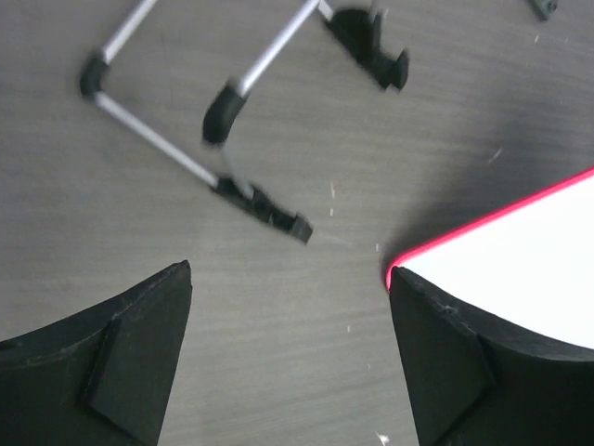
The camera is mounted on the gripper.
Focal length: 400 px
<question>Which object, the surface at (431,74) or the surface at (38,93), has more distance to the camera? Reply in plain English.</question>
<answer>Comparing the surface at (431,74) with the surface at (38,93), the object at greater depth is the surface at (431,74).</answer>
<question>Which object, the surface at (520,24) or the surface at (174,223), has more distance to the camera? Reply in plain English.</question>
<answer>Comparing the surface at (520,24) with the surface at (174,223), the object at greater depth is the surface at (520,24).</answer>
<question>Which object, the surface at (150,60) or the surface at (234,364), has more distance to the camera? Reply in plain English.</question>
<answer>Comparing the surface at (150,60) with the surface at (234,364), the object at greater depth is the surface at (234,364).</answer>
